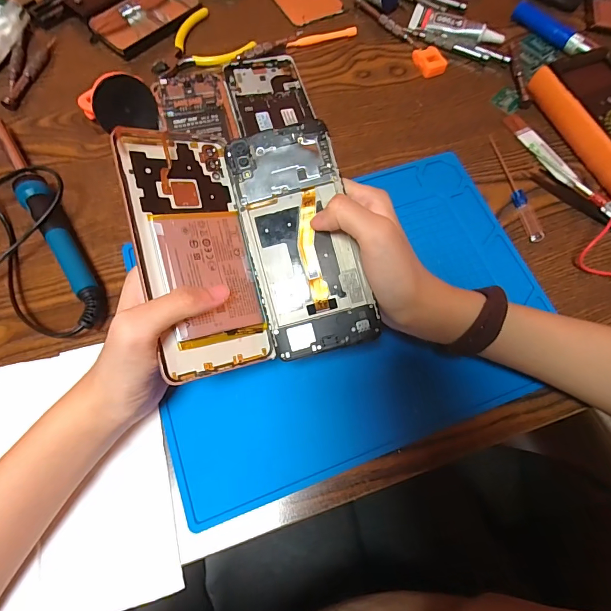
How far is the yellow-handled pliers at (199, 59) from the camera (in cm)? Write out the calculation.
Edges: (207, 8), (160, 76)
True span parallel to the image plane ≈ 8.9 cm
Apparent span = √((207 - 160)² + (76 - 8)²) = 83 px
Focal length ≈ 380 px
Depth = focal length · true span / apparent span = 380 · 8.9 / 83 = 40.7 cm
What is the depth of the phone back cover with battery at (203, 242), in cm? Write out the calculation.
Edges: (160, 132), (222, 372)
True span parallel to the image plane ≈ 15.4 cm
Apparent span = √((222 - 160)² + (372 - 132)²) = 248 px
Depth = focal length · true span / apparent span = 380 · 15.4 / 248 = 23.6 cm
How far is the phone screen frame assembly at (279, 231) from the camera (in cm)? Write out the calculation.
Edges: (268, 130), (329, 350)
True span parallel to the image plane ≈ 15.1 cm
Apparent span = √((329 - 268)² + (350 - 130)²) = 228 px
Depth = focal length · true span / apparent span = 380 · 15.1 / 228 = 25.2 cm
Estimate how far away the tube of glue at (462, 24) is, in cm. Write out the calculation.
Edges: (411, 15), (503, 43)
True span parallel to the image plane ≈ 10.9 cm
Apparent span = √((503 - 411)² + (43 - 15)²) = 96 px
Depth = focal length · true span / apparent span = 380 · 10.9 / 96 = 43.1 cm
